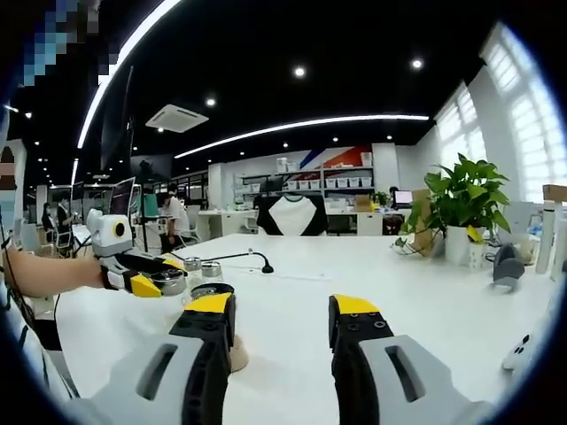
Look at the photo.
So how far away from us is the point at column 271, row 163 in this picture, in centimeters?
543.4 centimeters

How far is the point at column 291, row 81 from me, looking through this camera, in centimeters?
240.2 centimeters

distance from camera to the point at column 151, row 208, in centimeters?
163.9 centimeters

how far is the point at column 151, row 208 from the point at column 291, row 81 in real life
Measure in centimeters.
263.7 centimeters

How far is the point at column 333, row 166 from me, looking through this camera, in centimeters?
502.7 centimeters

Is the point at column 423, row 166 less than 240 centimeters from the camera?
No

